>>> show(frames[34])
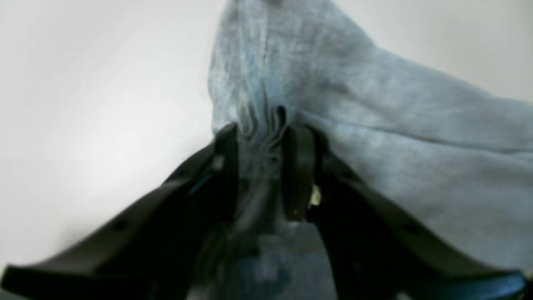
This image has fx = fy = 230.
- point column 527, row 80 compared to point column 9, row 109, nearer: point column 9, row 109
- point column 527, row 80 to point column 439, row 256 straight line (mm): 183
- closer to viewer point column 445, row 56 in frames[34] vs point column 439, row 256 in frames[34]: point column 439, row 256 in frames[34]
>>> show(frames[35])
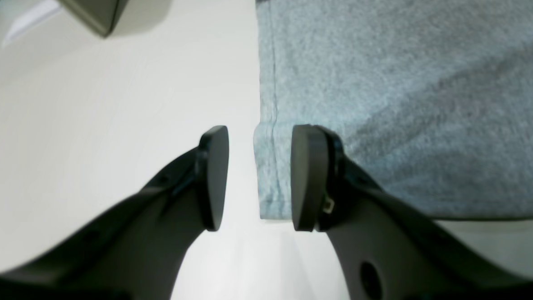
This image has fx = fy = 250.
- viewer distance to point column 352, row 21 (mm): 250
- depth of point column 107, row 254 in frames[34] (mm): 50
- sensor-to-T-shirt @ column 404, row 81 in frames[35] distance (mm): 207
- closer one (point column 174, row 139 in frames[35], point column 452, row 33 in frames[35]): point column 452, row 33 in frames[35]
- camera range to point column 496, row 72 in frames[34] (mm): 149
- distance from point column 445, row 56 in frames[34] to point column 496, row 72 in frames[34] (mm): 38
